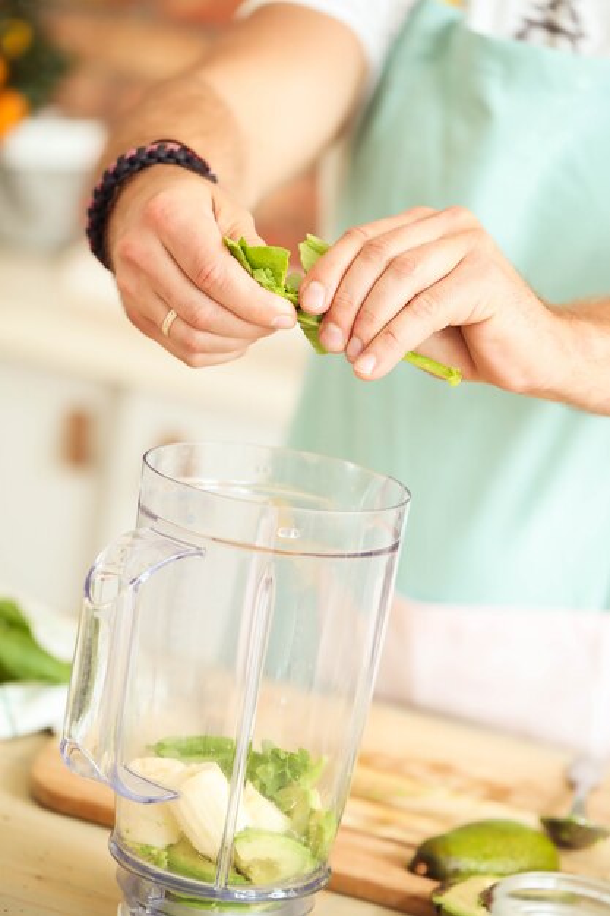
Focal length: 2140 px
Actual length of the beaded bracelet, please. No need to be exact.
3 inches.
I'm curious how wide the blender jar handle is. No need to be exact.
1 inch.
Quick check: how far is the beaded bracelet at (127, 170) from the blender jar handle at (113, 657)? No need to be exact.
13 inches.
